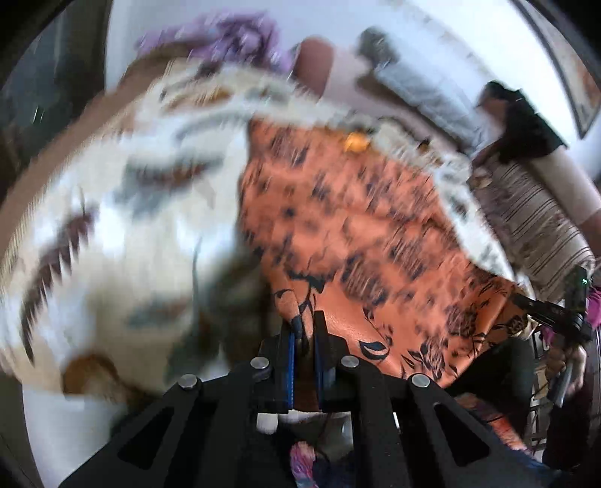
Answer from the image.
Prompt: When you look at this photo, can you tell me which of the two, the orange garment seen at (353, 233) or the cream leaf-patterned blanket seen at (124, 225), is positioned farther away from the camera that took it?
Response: orange garment

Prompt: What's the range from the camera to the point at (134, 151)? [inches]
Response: 10.0

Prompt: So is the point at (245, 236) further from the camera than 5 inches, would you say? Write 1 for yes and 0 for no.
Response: 1

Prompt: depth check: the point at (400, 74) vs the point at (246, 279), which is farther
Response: point at (400, 74)

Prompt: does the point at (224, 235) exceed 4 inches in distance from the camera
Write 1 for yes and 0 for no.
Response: 1

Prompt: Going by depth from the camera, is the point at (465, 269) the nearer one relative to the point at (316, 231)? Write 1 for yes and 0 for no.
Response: 0

